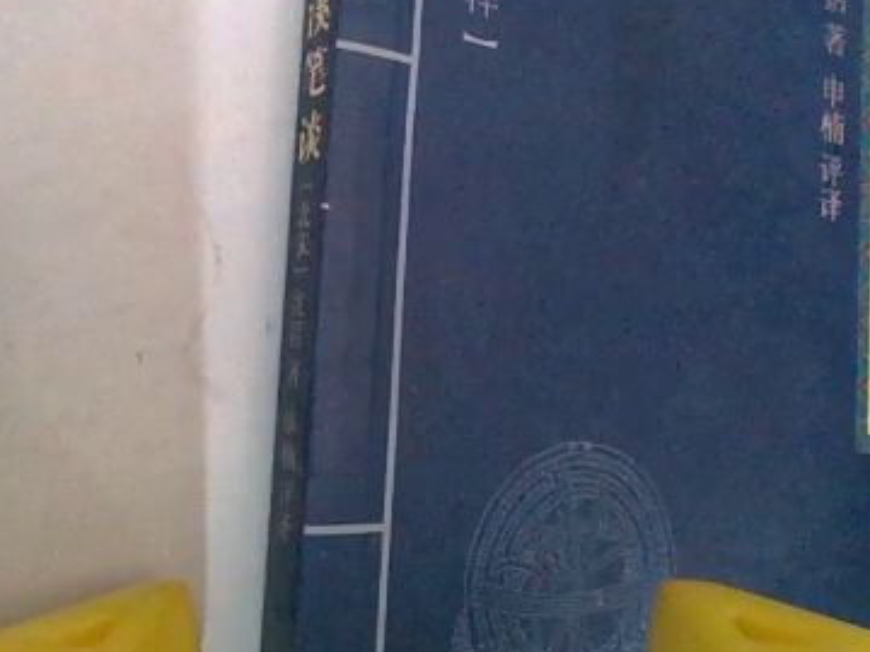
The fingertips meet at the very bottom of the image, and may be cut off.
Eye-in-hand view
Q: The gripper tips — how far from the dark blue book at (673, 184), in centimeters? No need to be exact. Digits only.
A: 6
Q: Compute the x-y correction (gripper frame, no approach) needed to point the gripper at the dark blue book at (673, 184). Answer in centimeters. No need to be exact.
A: 3 to the right; 3 up
